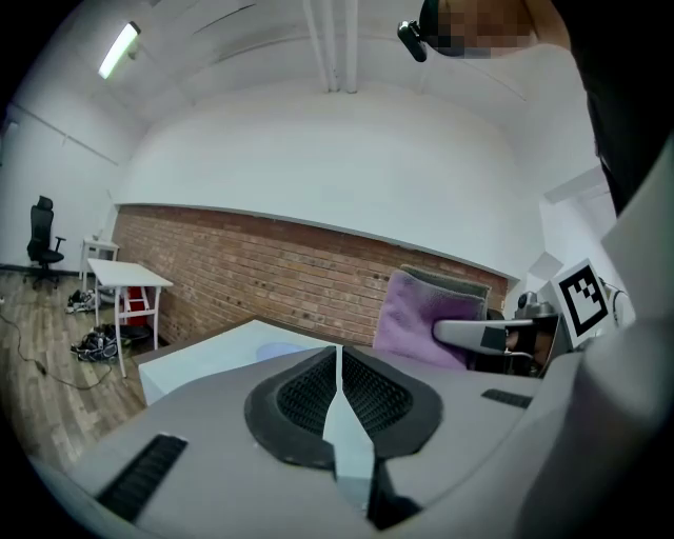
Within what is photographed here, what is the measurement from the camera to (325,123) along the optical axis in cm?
95.4

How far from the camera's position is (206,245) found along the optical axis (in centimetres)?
105.9

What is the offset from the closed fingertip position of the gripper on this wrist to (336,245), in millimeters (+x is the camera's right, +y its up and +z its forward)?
(-13, 195, 918)

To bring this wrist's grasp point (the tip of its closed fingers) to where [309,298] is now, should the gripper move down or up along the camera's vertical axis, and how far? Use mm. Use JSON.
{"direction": "down", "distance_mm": 146}

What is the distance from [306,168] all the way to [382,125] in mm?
681

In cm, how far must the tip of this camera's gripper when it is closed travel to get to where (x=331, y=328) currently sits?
92.5

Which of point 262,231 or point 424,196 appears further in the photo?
point 262,231

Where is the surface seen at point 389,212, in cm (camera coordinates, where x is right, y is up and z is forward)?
(30.7, 32.9, 88.6)

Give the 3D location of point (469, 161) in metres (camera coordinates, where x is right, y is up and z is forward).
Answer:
(1.010, 0.813, 0.865)

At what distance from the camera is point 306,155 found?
93.8 centimetres

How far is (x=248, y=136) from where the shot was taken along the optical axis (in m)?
0.982

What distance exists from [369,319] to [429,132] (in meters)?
1.473

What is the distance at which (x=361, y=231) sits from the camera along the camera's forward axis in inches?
34.92

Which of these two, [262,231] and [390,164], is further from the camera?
[262,231]

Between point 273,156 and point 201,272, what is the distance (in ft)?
3.428

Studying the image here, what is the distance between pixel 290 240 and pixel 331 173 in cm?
51.7

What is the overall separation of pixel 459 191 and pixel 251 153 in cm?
153.6

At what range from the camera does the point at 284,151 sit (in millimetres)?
950

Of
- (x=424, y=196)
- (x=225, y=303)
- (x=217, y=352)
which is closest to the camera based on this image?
(x=217, y=352)

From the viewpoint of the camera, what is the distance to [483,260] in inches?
33.05

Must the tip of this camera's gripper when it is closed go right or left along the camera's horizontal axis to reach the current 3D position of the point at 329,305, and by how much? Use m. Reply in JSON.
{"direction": "left", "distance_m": 0.060}

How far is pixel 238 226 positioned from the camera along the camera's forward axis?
1063 millimetres

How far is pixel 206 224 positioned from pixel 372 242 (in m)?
1.327

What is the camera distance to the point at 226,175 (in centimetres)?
95.8

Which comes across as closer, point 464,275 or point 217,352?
point 217,352

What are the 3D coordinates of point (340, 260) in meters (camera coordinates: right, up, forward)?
(0.022, 0.045, 1.017)

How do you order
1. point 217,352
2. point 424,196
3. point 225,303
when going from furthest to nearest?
point 225,303 → point 424,196 → point 217,352
